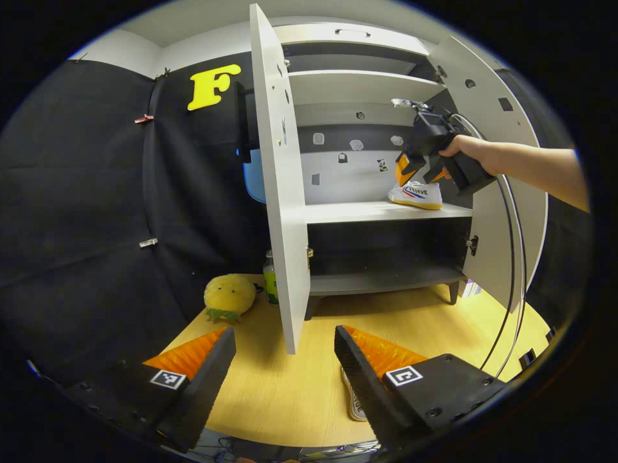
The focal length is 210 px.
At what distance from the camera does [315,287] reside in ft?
1.65

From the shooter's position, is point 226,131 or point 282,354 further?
point 226,131

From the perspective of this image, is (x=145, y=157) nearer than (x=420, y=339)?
No

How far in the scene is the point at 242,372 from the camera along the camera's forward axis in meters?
0.34

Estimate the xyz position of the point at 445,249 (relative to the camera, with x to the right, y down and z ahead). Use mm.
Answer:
(461, 66, 575)

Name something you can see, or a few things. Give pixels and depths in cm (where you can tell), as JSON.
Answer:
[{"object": "cable", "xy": [512, 270]}, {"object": "yellow plush toy", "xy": [230, 298], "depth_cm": 56.4}, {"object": "shoe", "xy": [417, 195], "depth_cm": 49.6}, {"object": "green bottle", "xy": [270, 278]}]

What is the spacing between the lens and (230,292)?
1.883ft

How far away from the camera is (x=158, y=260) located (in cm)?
77.5

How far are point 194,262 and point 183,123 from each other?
0.77 m

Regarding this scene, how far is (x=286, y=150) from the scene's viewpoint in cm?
27.5

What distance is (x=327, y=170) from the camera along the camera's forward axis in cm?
69.4

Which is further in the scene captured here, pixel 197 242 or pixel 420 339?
pixel 197 242

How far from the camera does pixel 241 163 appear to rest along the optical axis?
772 millimetres

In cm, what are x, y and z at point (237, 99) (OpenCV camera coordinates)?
(-29.2, -67.1, 69.8)

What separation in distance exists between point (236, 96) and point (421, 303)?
116.4 cm

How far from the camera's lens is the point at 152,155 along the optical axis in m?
0.70

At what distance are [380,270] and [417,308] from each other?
7.54 inches

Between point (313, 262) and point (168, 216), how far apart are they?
2.307 feet
